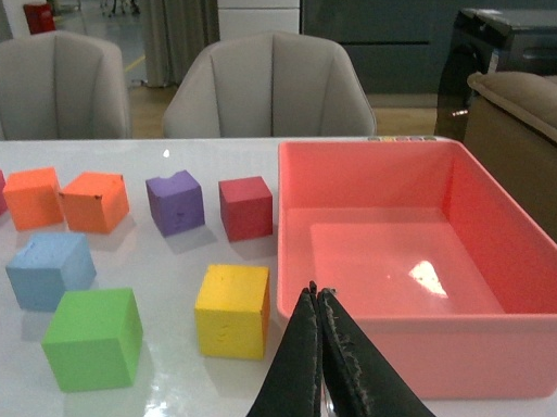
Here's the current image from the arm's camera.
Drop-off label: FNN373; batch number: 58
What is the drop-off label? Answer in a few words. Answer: FNN373
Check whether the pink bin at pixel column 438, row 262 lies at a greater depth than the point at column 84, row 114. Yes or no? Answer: No
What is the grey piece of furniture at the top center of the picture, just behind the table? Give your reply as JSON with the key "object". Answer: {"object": "chair"}
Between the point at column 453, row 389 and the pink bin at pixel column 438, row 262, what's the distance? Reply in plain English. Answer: Straight-line distance, the point at column 453, row 389 to the pink bin at pixel column 438, row 262: 197 mm.
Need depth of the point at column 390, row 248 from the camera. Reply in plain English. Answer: The z-distance from the camera to the point at column 390, row 248 is 562 mm.
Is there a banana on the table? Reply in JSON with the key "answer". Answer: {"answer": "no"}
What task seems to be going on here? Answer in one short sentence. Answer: The robot seems to be sorting or putting away colored blocks into a bin.
